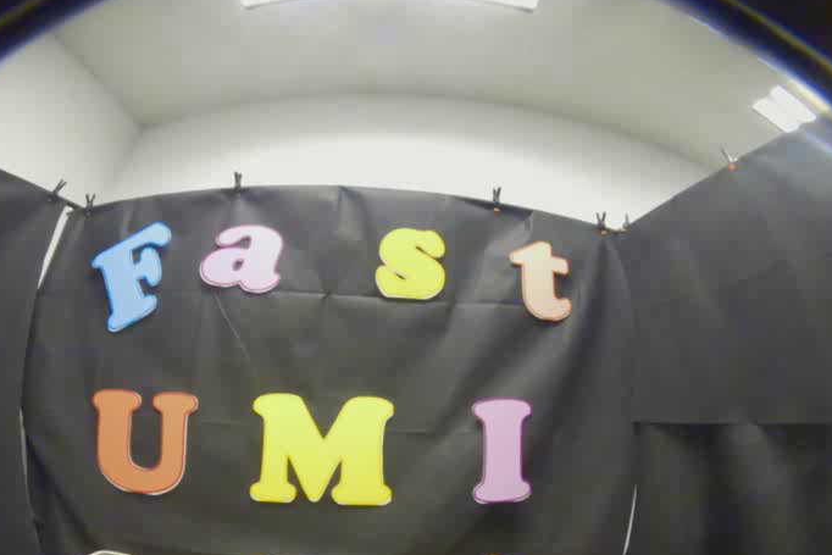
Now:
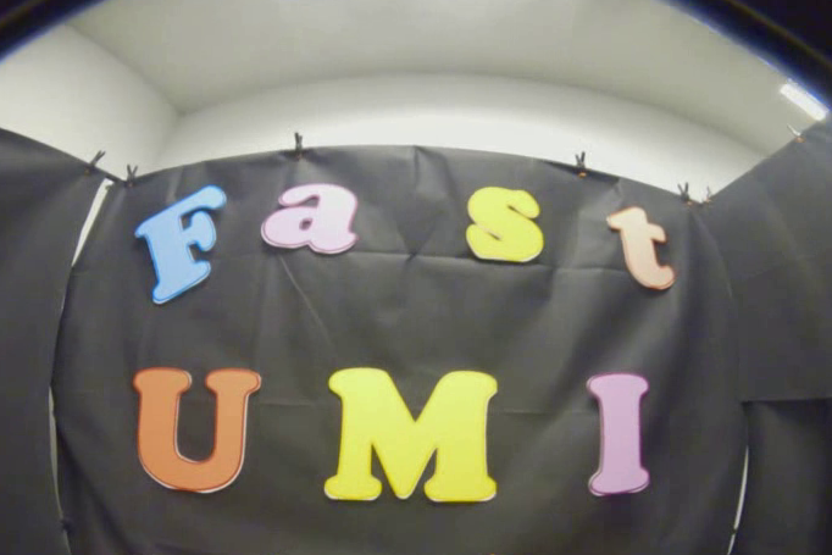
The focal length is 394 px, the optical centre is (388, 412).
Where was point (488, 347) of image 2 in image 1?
[388, 375]
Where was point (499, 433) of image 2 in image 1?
[394, 449]
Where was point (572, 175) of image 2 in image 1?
[486, 210]
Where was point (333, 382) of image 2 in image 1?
[257, 405]
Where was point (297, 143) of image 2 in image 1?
[236, 182]
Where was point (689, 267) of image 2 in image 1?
[591, 297]
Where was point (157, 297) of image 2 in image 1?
[111, 325]
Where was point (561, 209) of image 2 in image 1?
[469, 245]
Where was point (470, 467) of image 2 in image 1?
[369, 477]
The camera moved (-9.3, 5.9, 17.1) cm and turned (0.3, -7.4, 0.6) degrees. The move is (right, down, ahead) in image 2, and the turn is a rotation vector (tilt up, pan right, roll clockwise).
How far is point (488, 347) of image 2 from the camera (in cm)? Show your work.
Same point in image 1: (388, 375)
Lens distortion: too large to triangulate
Estimated depth ≈ 82.4 cm
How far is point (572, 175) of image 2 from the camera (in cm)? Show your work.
Same point in image 1: (486, 210)
Lens distortion: too large to triangulate
Estimated depth ≈ 81.5 cm
